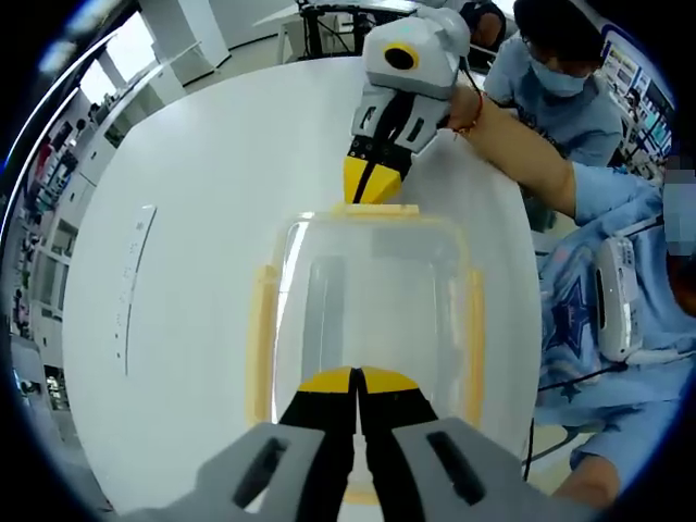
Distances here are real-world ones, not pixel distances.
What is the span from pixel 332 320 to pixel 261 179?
0.200m

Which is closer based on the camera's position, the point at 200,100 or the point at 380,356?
the point at 380,356

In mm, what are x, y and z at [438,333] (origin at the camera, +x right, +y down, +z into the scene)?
(80, 70, 198)

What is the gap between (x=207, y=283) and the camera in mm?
230

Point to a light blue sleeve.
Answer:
[609,207]

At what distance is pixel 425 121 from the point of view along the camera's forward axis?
15.8 cm

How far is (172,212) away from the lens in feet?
0.897

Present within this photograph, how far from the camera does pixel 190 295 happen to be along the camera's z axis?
22.7 centimetres

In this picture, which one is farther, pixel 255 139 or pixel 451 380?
pixel 255 139

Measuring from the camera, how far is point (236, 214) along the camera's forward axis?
10.12 inches

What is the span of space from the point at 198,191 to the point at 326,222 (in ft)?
0.721

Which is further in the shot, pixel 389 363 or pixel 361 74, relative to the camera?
pixel 361 74

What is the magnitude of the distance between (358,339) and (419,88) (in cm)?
22.8

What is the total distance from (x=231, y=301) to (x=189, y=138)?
38.5cm

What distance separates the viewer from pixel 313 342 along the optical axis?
0.204 metres

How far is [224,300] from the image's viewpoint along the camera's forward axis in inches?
8.74

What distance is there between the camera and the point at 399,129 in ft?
0.559

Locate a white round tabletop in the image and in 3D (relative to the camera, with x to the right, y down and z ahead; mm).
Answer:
[218, 218], at (-177, -54, 259)

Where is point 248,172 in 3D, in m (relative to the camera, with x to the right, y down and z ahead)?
(-0.147, -0.121, 0.279)
